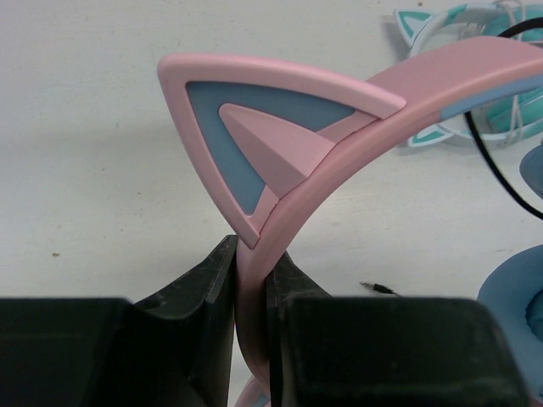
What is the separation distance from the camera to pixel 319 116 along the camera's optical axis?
0.251 ft

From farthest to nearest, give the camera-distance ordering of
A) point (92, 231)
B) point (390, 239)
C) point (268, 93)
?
point (390, 239), point (92, 231), point (268, 93)

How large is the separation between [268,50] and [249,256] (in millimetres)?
364

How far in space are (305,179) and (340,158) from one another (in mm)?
10

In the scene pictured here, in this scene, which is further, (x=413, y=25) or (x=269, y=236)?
(x=413, y=25)

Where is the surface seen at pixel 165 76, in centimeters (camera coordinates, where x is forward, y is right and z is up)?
(7.0, -2.1, 2.7)

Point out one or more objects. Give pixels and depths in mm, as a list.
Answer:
- headphones (288, 162): 81 mm

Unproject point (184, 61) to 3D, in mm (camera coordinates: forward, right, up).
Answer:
(69, -17, 30)

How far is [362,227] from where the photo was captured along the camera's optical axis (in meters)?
0.38

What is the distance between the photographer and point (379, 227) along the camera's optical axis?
383 mm

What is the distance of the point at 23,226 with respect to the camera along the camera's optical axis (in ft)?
1.14

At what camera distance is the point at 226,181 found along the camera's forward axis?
0.09m

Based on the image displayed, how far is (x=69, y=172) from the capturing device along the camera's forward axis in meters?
0.36

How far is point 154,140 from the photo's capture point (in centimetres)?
37.3

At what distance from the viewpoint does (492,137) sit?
1.202 ft

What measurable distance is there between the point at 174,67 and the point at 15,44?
0.43m

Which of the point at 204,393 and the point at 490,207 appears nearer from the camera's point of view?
the point at 204,393

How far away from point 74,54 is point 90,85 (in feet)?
0.14
